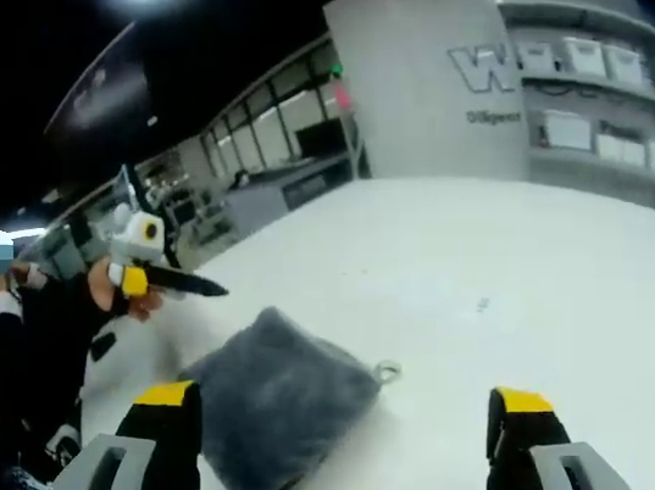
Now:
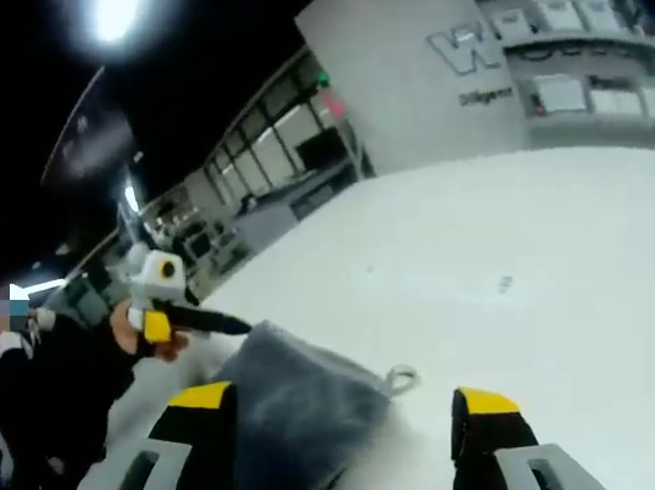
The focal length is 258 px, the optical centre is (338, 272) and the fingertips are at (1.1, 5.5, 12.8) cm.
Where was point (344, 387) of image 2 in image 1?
[345, 374]
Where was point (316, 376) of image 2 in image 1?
[318, 361]
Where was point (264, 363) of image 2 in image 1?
[271, 346]
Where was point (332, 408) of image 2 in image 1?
[335, 392]
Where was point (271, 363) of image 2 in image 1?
[277, 346]
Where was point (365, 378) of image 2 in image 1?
[362, 368]
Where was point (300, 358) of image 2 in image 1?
[305, 345]
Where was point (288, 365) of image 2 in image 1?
[294, 349]
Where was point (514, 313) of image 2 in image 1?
[494, 328]
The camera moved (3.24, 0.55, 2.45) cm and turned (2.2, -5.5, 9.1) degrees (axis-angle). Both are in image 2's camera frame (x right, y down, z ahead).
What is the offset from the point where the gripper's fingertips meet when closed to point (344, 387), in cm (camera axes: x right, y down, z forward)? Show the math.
Match in image 1: (345, 374)
Lens distortion: small
With the camera's turn undone = (345, 374) rotated by (-2.2, 5.5, -9.1) degrees = (387, 382)
Shift in x = 387 − 344 = 43 px
Pixels from centre = 387 − 338 = 49 px
Depth = (focal length × move right − pixels from centre × move ahead) / shift = (258 × 3.24 − 49 × 2.45) / 43 = (835.92 − 120.05) / 43 = 715.87 / 43 = 16.6 cm
Right of the camera ≈ 0.4 cm
Down from the camera ≈ 8.0 cm
Offset = (right, down, depth) − fingertips = (0.4, 8.0, 16.6) − (1.1, 5.5, 12.8) = (-0.7, 2.5, 3.8) cm
Would closing now pinch that exact spot? no
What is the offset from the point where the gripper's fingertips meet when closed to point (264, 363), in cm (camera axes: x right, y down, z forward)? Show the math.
Match in image 1: (271, 346)
Lens distortion: small
With the camera's turn undone = (271, 346) rotated by (-2.2, 5.5, -9.1) degrees = (309, 363)
Shift in x = 309 − 264 = 45 px
Pixels from centre = 309 − 338 = -29 px
Depth = (focal length × move right − pixels from centre × move ahead) / shift = (258 × 3.24 − (-29) × 2.45) / 45 = (835.92 − (-71.05)) / 45 = 906.97 / 45 = 20.2 cm
Right of the camera ≈ -6.3 cm
Down from the camera ≈ 7.7 cm
Offset = (right, down, depth) − fingertips = (-6.3, 7.7, 20.2) − (1.1, 5.5, 12.8) = (-7.4, 2.2, 7.4) cm
Would closing now pinch that exact spot? no
